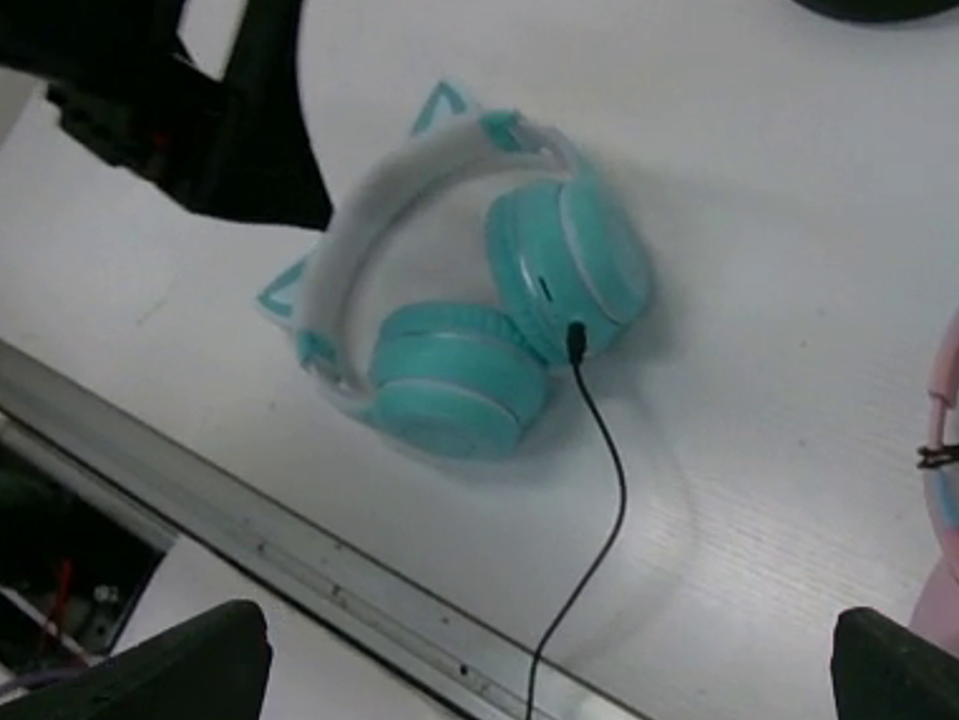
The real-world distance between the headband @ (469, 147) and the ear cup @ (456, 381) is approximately 0.18 meters.
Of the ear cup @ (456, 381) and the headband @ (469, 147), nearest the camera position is the ear cup.
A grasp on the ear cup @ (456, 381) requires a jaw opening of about 0.08 meters.
